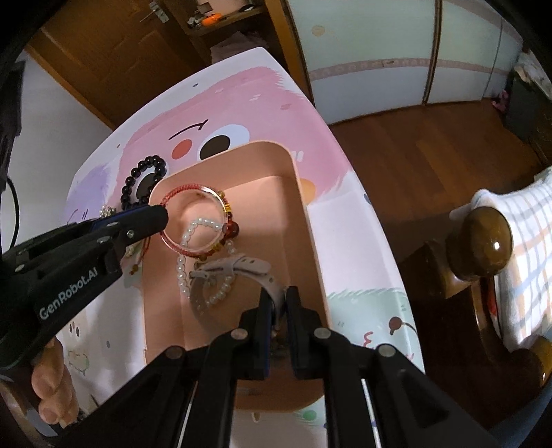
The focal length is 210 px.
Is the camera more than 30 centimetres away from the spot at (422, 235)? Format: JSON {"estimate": true}
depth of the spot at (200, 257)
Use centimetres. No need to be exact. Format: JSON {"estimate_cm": 17}
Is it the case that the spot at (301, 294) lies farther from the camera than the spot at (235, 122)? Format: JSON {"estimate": false}
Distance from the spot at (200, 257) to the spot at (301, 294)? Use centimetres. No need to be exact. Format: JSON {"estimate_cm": 9}
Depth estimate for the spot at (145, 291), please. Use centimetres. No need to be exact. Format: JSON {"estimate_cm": 13}
